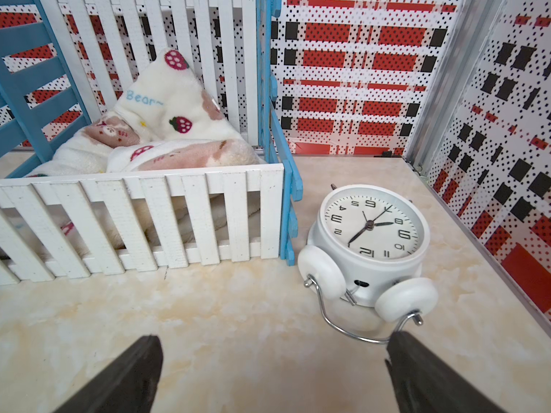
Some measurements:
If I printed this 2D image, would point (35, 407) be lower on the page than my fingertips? Yes.
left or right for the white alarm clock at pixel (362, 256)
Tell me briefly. Going by the photo, right.
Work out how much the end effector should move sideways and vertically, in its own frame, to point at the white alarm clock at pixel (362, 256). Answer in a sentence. Shift 0.074 meters right and 0.032 meters down.
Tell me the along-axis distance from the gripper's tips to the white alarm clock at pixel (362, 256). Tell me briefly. Approximately 0.105 meters.
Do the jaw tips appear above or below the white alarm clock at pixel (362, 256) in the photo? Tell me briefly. In the photo, the jaw tips are below the white alarm clock at pixel (362, 256).
